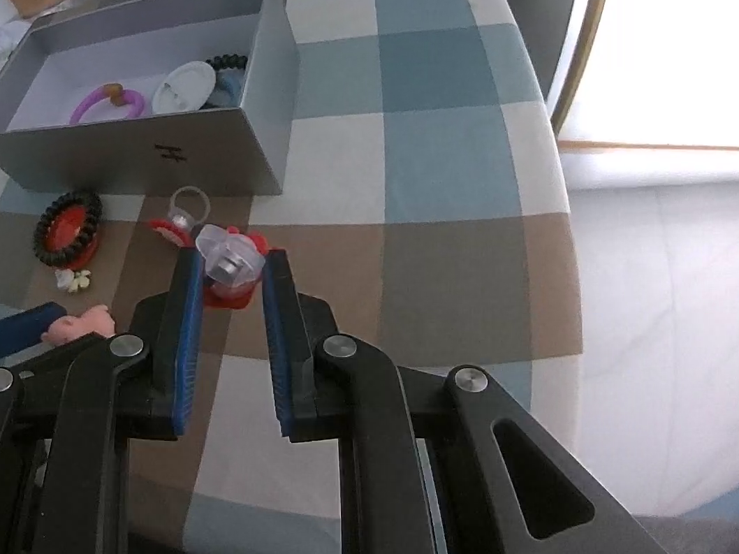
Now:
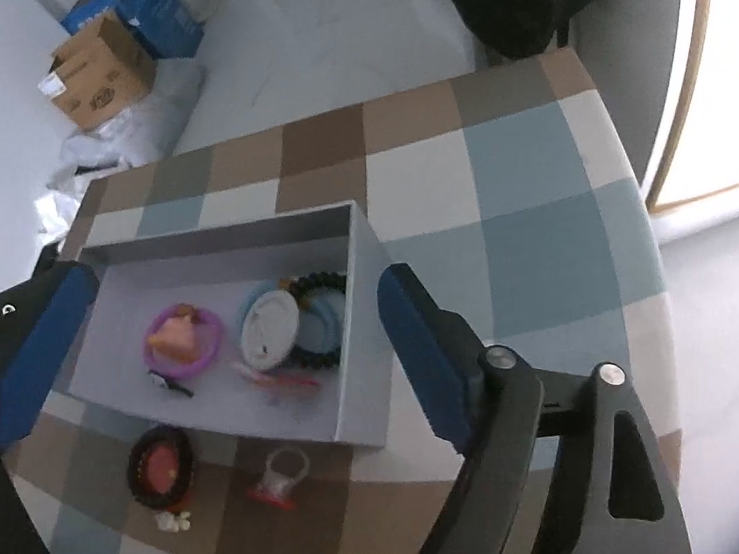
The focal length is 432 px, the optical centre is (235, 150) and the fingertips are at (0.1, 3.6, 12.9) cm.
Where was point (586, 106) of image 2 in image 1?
out of view
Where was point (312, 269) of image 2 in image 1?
[225, 50]
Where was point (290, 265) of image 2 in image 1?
[206, 49]
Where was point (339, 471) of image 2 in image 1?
[239, 217]
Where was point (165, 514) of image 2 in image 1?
[67, 272]
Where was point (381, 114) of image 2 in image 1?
out of view
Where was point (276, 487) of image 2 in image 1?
[178, 221]
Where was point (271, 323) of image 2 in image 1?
[188, 86]
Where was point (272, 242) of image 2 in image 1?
[195, 20]
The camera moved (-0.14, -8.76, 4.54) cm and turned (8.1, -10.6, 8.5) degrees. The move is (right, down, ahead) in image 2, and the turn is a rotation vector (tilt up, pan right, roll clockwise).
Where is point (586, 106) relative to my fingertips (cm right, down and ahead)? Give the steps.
Same point in image 1: out of view, so can't triangulate
Depth ≈ 18.2 cm
Right of the camera ≈ 19.8 cm
Down from the camera ≈ -2.5 cm
Offset = (right, down, depth) − fingertips = (19.8, -2.5, 18.2) − (0.1, 3.6, 12.9) = (19.7, -6.1, 5.3) cm
If I closed now, would that point be between the fingertips? no
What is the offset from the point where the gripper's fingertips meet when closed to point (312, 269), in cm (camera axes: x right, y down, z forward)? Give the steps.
Same point in image 1: (225, 50)
Lens distortion: small
Without the rotation = (225, 50) rotated by (-8.1, 10.6, -8.5) degrees = (295, 109)
Parallax in y = 109 − 269 = -160 px
Pixels from centre = 109 − 150 = -41 px
Depth = (focal length × move down − pixels from centre × move ahead) / parallax = (432 × (-8.76) − (-41) × 4.54) / (-160) = (-3784.32 − (-186.14)) / (-160) = -3598.18 / (-160) = 22.5 cm
Right of the camera ≈ 4.2 cm
Down from the camera ≈ 6.4 cm
Offset = (right, down, depth) − fingertips = (4.2, 6.4, 22.5) − (0.1, 3.6, 12.9) = (4.1, 2.8, 9.6) cm
If I closed now, would that point be between the fingertips? no
